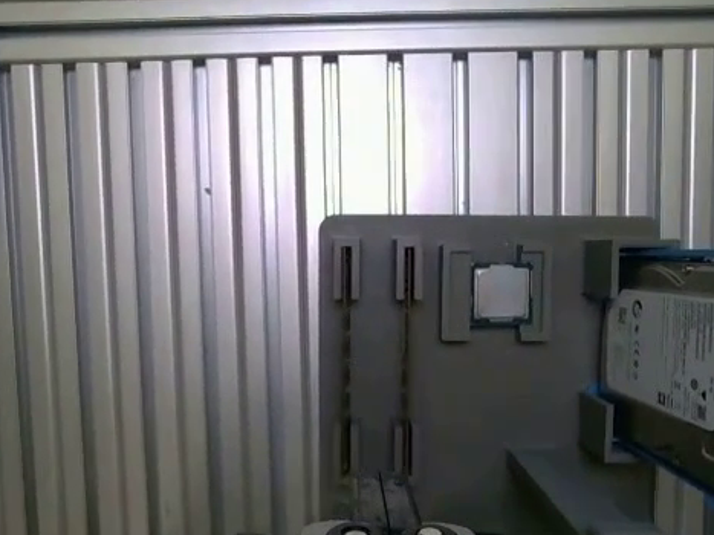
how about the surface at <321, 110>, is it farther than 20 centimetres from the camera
Yes
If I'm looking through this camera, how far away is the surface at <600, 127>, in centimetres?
37.6 centimetres
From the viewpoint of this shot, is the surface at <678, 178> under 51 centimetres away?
Yes
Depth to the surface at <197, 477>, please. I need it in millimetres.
374 millimetres
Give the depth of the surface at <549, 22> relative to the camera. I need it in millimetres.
375 millimetres
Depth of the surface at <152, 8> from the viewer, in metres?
0.365 metres
